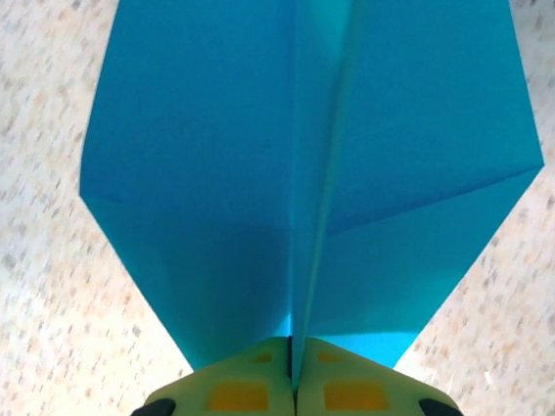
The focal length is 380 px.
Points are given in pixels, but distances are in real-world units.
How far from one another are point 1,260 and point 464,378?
0.223 metres

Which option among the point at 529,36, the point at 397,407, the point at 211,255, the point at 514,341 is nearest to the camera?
the point at 397,407

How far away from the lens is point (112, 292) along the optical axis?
0.599 feet

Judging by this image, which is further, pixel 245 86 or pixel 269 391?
pixel 245 86

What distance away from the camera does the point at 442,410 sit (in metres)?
0.058

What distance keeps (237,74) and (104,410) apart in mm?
191

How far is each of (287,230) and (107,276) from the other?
0.394 ft

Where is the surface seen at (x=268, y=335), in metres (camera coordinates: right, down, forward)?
(-0.002, 0.033, 0.099)

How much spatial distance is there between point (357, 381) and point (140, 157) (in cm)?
7.5

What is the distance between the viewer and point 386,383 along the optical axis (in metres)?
0.067

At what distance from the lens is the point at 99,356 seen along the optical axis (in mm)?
193

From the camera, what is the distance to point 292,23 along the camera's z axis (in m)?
0.103

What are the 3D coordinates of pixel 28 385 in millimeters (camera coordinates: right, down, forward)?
(-135, 96, 209)

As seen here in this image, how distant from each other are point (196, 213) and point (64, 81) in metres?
0.108

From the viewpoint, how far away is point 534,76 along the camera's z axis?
12.5 cm

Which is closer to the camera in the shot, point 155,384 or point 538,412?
point 538,412

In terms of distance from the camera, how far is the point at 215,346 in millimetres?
101

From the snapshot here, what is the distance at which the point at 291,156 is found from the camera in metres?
0.100

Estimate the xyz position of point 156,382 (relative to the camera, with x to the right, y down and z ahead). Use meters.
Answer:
(-0.060, 0.087, 0.190)

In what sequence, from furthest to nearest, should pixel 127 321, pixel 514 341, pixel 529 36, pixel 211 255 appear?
pixel 127 321 → pixel 514 341 → pixel 529 36 → pixel 211 255

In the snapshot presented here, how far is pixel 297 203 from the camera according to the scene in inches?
3.86

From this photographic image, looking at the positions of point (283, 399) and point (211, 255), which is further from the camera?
point (211, 255)

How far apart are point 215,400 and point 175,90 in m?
0.075
